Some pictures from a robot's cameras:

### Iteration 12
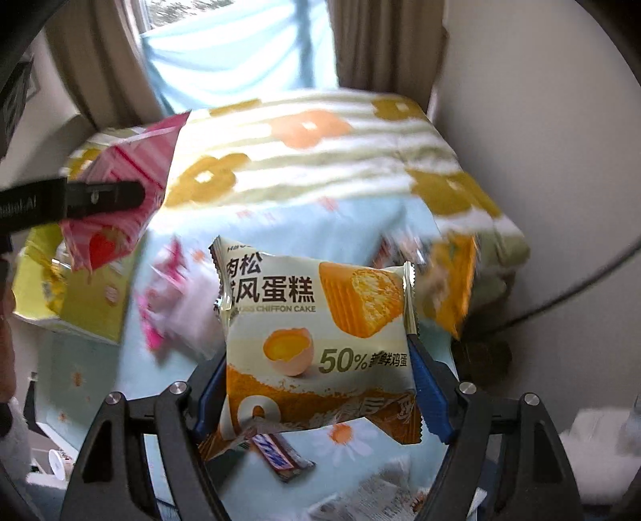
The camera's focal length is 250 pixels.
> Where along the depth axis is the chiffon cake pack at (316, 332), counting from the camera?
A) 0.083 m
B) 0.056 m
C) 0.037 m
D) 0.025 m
A
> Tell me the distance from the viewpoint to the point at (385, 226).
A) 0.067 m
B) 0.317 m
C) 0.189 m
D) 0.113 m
B
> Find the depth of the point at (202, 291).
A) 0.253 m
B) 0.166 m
A
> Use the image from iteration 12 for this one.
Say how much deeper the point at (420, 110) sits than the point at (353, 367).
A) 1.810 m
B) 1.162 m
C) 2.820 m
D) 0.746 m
D

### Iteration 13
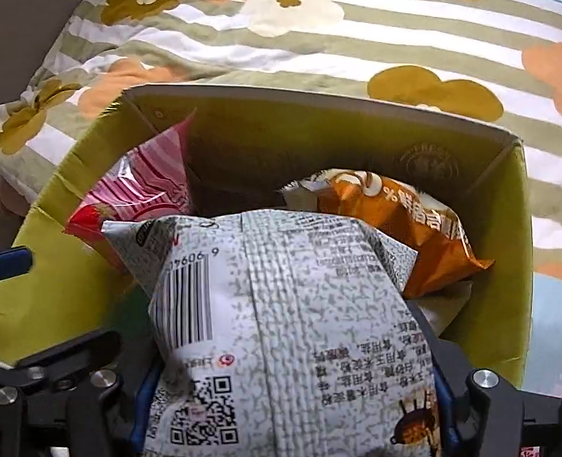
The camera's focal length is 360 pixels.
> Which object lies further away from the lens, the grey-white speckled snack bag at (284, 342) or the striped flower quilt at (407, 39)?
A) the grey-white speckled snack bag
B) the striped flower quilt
B
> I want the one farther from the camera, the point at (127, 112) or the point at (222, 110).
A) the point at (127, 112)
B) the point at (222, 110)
A
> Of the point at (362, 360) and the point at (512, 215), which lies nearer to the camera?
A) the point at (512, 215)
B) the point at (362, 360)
B
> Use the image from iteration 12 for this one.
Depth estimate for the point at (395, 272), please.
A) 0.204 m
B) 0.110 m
B
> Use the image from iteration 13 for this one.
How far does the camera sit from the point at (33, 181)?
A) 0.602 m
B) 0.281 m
A
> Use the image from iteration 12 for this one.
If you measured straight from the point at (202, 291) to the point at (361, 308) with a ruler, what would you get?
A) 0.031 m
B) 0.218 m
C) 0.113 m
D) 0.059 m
B
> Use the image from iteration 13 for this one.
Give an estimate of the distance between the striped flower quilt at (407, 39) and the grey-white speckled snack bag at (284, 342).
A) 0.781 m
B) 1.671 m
A
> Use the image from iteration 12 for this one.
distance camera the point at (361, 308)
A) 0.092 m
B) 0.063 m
A
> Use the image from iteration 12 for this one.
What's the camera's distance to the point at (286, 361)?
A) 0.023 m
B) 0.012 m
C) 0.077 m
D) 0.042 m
C
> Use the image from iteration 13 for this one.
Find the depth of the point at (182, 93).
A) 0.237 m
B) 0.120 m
A
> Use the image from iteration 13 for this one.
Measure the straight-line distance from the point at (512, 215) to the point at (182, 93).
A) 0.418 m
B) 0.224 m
B
